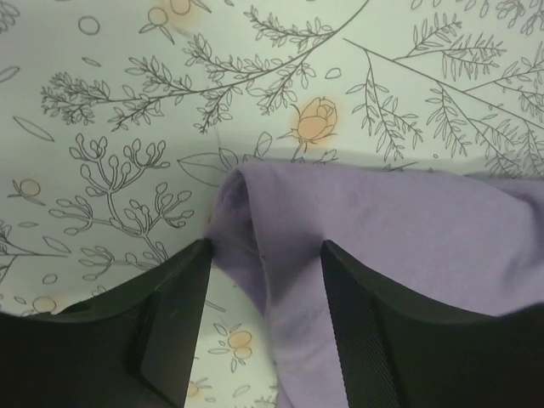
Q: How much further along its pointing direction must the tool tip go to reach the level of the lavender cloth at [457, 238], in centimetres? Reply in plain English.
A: The along-axis distance from the fingertips to the lavender cloth at [457, 238] works out to 1.7 centimetres.
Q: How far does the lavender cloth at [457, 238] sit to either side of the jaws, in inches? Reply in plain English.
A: The lateral offset of the lavender cloth at [457, 238] from the gripper fingertips is 4.0 inches right.
